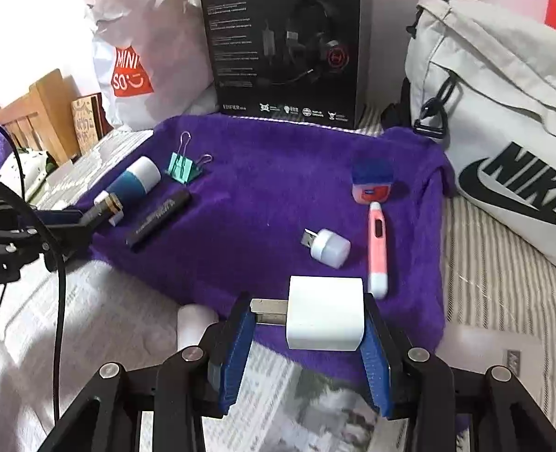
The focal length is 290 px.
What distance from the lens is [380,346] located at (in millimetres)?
77

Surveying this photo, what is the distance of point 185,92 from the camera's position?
0.378 metres

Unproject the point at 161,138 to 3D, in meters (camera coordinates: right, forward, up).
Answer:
(-0.151, 0.333, 0.111)

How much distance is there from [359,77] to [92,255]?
0.360 m

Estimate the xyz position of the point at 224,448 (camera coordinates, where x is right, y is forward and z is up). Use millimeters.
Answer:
(-36, 131, -133)

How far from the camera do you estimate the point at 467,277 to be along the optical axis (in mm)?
189

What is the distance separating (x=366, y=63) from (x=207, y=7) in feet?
0.759

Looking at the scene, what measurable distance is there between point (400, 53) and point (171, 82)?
327 millimetres

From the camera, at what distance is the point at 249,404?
0.151 metres

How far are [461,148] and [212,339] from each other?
0.808 ft

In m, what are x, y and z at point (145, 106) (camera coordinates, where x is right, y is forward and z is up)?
(-0.203, 0.371, 0.178)

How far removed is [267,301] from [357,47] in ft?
0.976

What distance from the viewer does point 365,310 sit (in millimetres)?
99

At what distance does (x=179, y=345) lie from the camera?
158mm

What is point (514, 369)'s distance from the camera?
0.124m

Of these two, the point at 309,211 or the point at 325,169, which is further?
the point at 325,169

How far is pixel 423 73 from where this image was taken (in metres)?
0.214

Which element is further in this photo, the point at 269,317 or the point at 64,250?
the point at 64,250

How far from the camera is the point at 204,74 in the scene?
0.375m

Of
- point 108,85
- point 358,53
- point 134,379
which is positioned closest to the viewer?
point 134,379

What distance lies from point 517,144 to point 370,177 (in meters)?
0.131

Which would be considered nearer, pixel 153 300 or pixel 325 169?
pixel 153 300

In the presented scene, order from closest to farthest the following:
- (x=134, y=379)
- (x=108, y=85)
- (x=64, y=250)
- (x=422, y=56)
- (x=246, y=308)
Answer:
(x=134, y=379) < (x=246, y=308) < (x=64, y=250) < (x=422, y=56) < (x=108, y=85)
